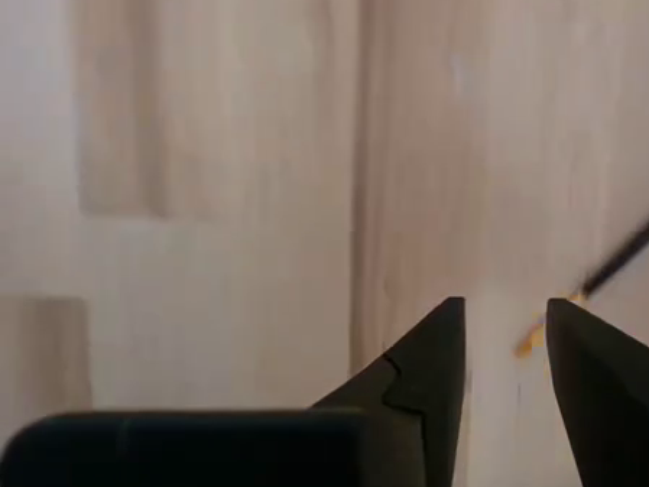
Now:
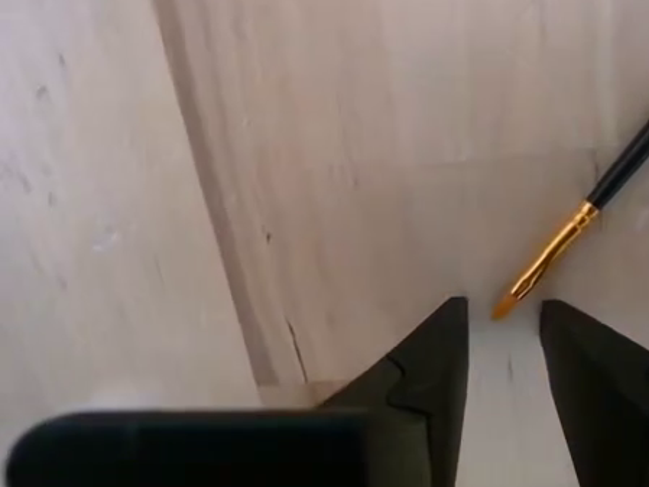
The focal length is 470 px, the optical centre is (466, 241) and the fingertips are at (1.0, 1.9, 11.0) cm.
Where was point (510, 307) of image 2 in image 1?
[531, 346]
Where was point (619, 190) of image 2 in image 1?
[601, 285]
